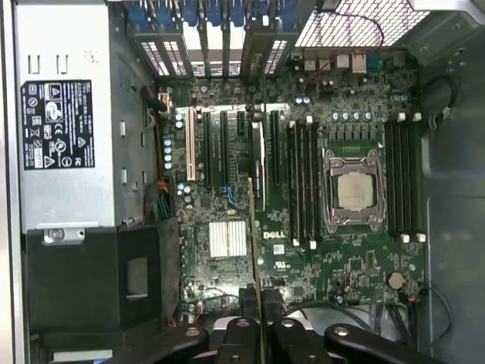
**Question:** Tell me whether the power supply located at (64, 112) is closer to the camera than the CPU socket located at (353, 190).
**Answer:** yes

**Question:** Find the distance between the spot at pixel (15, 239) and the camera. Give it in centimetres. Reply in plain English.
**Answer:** The estimated depth of the spot at pixel (15, 239) from the camera is 21.4 cm.

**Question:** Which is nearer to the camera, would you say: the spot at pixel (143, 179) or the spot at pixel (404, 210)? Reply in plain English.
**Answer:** In this photo, of the spot at pixel (143, 179) and the spot at pixel (404, 210), the one closer to the camera is the spot at pixel (143, 179).

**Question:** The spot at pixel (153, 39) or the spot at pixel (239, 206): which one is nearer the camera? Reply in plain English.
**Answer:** Comparing how far the spot at pixel (153, 39) and the spot at pixel (239, 206) are from the camera, the nearer is the spot at pixel (153, 39).

